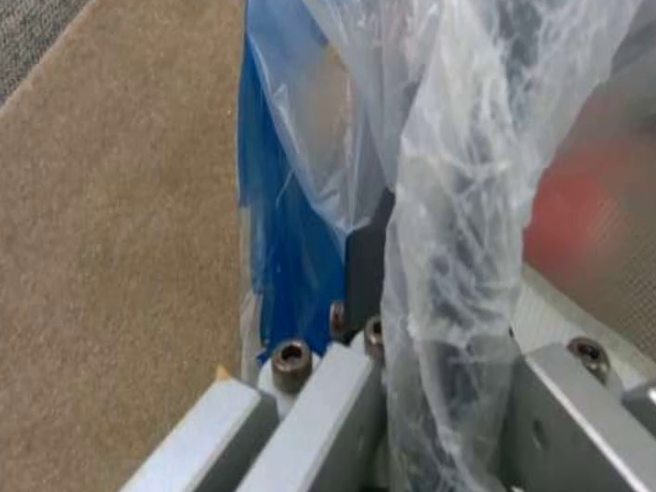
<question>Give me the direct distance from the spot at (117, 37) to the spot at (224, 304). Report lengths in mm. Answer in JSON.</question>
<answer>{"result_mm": 236}</answer>
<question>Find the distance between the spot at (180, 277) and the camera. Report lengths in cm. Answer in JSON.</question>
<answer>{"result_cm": 42.3}</answer>
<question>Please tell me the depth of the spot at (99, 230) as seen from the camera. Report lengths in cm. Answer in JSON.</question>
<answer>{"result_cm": 42.1}</answer>
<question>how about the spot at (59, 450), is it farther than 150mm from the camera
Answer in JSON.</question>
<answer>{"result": true}</answer>
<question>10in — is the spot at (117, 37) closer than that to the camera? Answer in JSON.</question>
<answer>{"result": false}</answer>
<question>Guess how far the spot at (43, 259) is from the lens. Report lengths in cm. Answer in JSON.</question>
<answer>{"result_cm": 40.7}</answer>
